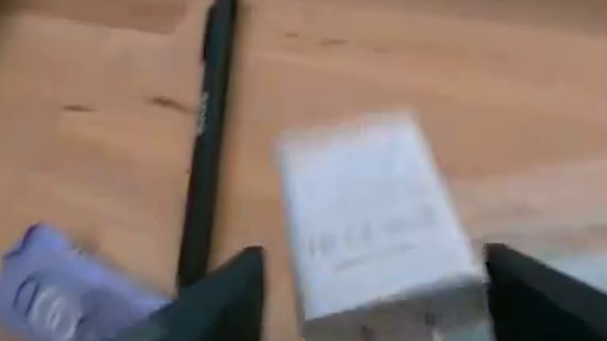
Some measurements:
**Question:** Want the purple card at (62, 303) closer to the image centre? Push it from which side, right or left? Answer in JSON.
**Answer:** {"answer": "left"}

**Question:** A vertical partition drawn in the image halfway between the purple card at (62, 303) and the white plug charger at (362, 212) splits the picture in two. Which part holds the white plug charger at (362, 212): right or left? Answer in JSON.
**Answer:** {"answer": "right"}

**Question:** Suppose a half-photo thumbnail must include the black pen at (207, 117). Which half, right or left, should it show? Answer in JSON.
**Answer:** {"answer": "left"}

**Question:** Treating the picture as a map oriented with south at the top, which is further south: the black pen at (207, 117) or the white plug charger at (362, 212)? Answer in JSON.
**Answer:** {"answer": "the black pen"}

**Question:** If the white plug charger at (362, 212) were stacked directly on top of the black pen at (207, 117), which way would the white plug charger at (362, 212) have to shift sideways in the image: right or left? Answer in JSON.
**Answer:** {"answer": "left"}

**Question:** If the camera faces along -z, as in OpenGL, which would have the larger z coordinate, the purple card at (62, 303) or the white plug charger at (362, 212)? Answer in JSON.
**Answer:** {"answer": "the white plug charger"}

